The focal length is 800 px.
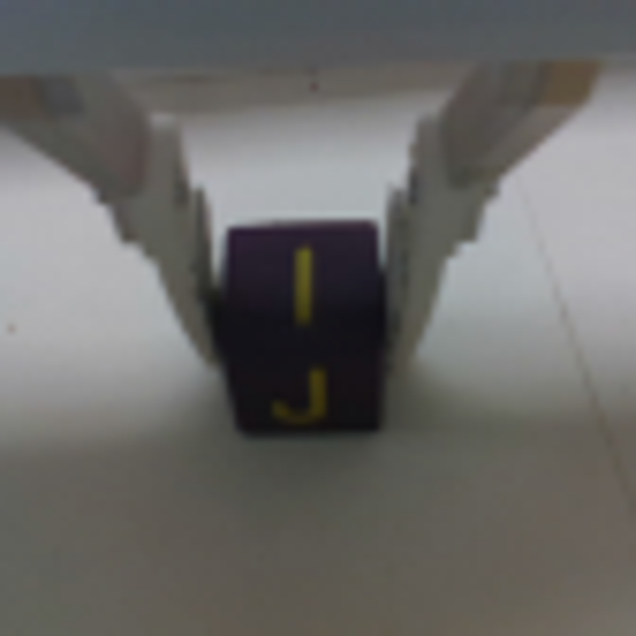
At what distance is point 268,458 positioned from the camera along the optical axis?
0.178 meters

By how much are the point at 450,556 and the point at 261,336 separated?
0.195 ft

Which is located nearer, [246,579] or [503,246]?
[246,579]

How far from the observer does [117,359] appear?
19.6cm

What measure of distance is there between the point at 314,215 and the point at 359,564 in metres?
0.100

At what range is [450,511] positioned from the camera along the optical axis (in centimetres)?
16.9

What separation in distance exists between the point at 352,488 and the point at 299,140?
0.381 feet

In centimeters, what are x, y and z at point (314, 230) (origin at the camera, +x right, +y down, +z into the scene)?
(-0.3, -2.0, 17.9)

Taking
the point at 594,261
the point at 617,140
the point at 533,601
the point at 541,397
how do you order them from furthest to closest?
the point at 617,140 → the point at 594,261 → the point at 541,397 → the point at 533,601

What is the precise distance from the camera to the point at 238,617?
15.8 centimetres

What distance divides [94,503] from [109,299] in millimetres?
57

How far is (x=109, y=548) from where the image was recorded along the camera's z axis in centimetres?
16.7

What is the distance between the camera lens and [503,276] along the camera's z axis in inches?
8.17

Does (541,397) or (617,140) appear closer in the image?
(541,397)

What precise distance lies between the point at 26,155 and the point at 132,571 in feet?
0.454

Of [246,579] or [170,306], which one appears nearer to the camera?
[246,579]

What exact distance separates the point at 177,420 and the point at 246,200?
73 mm

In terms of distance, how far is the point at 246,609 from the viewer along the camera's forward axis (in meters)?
0.158

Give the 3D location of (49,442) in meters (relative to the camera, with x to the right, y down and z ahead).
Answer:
(-0.063, 0.028, 0.183)

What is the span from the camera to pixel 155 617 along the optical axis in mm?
158

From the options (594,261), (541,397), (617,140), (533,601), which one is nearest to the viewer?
(533,601)

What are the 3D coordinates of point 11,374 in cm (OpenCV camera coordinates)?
(-7.6, 1.4, 19.5)

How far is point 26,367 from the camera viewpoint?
0.643ft
